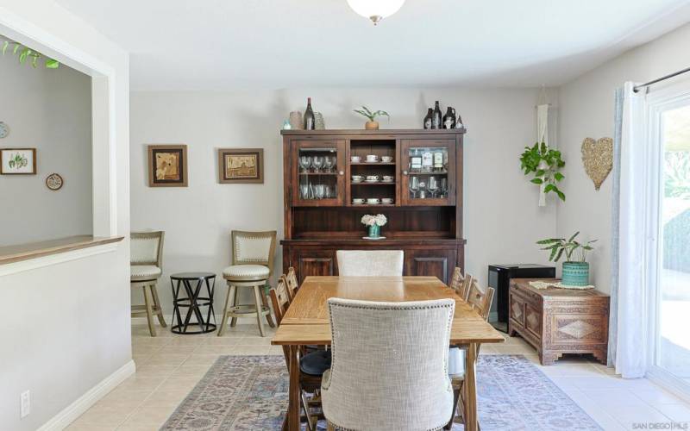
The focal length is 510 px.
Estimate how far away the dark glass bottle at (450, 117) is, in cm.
498.0
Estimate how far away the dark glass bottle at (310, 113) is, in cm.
497.3
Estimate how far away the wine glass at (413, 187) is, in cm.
500.8
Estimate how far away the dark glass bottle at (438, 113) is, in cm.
499.6
